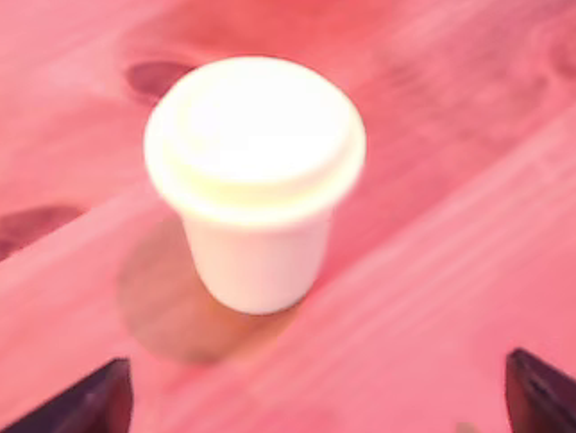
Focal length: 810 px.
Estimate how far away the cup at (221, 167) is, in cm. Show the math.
True size ≈ 3.4 cm
Endpoints: (146, 136), (332, 214)
Apparent size = √((332 − 146)² + (214 − 136)²) = 202 px
Distance = focal length × true size ÷ apparent size = 810 × 3.4 ÷ 202 = 13.6 cm
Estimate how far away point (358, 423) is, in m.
0.146
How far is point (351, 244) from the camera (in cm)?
17.0
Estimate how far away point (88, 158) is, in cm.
18.5
